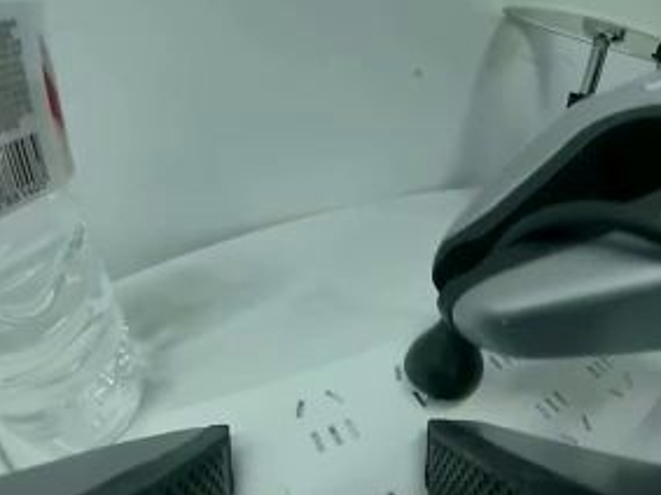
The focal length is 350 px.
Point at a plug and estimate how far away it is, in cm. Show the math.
Position in the image: (444, 360)
Edge pixels: (416, 340), (469, 393)
Span in the image = sqrt((469 - 416)**2 + (393 - 340)**2) = 75 px
True span ~ 2.5 cm
Distance = focal length * true span / span in the image = 350 * 2.5 / 75 = 11.7 cm
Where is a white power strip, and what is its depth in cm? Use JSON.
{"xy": [356, 479], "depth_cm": 9.5}
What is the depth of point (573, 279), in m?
0.065
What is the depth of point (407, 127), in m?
0.318
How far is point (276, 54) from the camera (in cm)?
21.8
